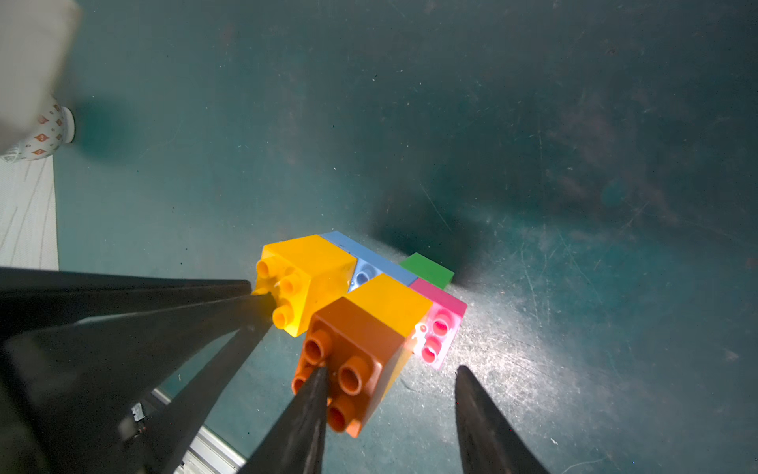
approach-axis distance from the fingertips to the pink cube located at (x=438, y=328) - 28 mm
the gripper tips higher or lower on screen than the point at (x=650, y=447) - higher
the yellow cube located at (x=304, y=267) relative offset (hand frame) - left 35 mm, up 25 mm and forward 33 mm
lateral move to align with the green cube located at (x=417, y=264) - right 20 mm
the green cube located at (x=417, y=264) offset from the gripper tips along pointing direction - 77 mm
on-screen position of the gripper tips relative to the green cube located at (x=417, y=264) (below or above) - below
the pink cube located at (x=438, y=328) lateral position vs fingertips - right 24 mm
